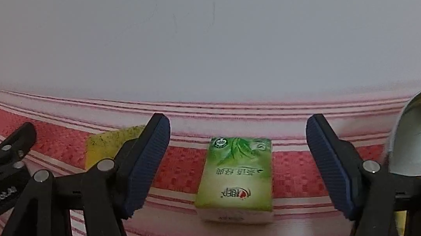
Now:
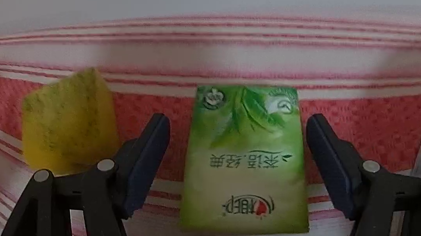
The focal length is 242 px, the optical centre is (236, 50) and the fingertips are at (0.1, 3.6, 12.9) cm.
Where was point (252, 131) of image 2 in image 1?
[241, 158]
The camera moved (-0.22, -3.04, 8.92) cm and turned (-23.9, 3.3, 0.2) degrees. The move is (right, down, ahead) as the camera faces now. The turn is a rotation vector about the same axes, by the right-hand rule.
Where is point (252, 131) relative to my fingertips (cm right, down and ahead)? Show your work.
In image 1: (241, 158)
Lens distortion: too large to triangulate
Estimated depth ~ 11.0 cm
Right of the camera ~ 0.8 cm
Down from the camera ~ 3.9 cm
Offset = (right, down, depth) - fingertips = (0.8, 3.9, 11.0) - (0.1, 3.6, 12.9) = (0.7, 0.3, -1.9) cm
Between the fingers? yes
